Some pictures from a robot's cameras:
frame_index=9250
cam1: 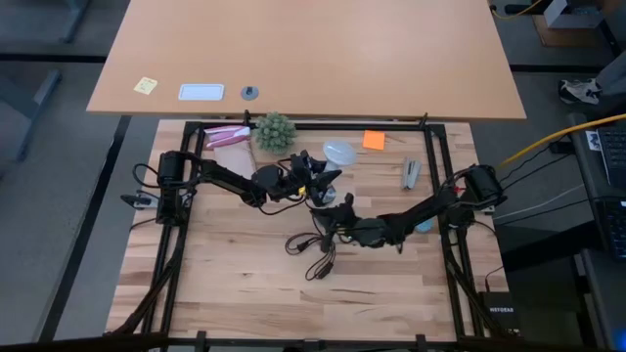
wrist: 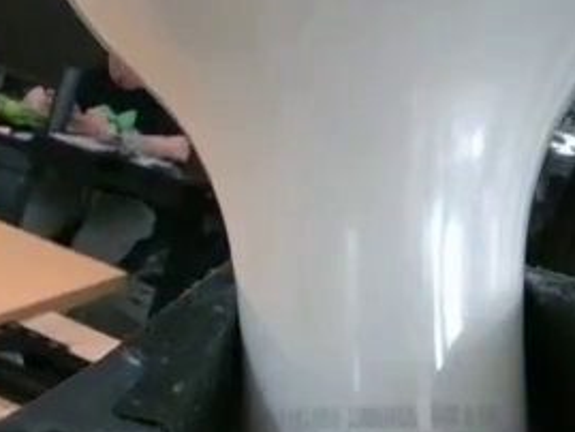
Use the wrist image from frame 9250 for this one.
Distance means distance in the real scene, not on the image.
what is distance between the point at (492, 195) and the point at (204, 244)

98.2 inches

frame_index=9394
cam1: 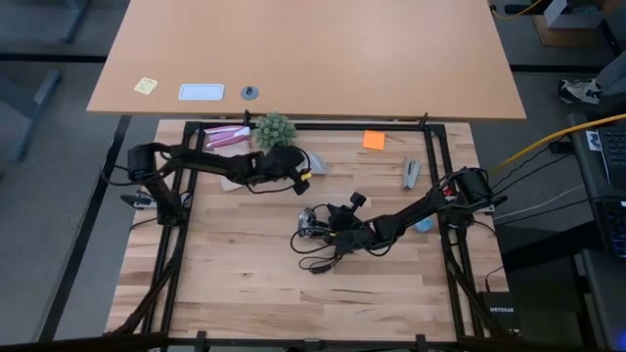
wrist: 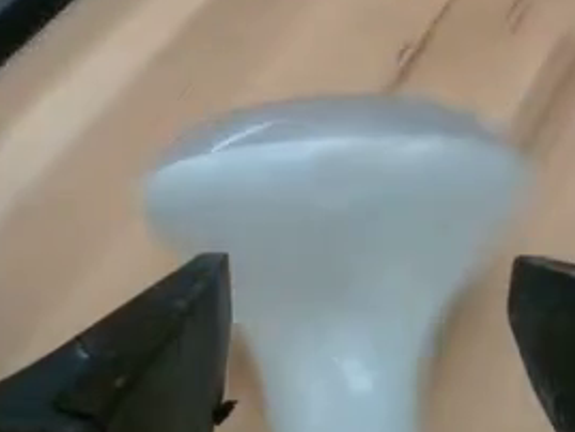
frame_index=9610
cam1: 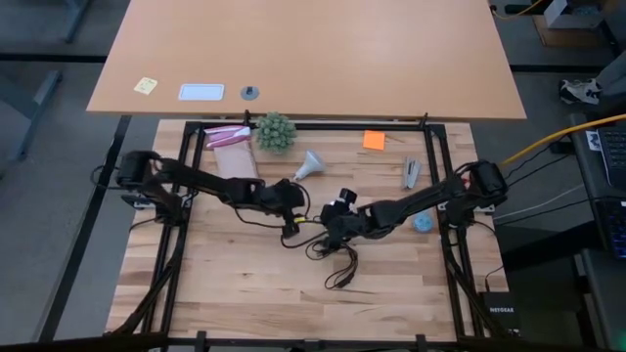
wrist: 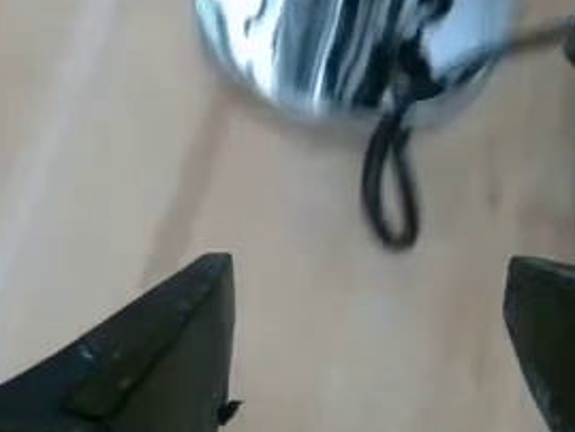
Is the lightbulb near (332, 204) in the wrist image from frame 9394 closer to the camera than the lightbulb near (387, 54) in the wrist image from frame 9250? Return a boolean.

false

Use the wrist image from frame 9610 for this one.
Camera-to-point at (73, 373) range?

2.7 inches

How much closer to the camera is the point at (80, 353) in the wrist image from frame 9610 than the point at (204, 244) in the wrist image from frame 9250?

97.5 inches

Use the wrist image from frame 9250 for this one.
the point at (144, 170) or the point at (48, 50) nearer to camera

the point at (144, 170)

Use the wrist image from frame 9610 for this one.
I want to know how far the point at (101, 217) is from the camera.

7.3 inches

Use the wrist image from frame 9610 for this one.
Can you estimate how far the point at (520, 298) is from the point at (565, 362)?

0.6 inches

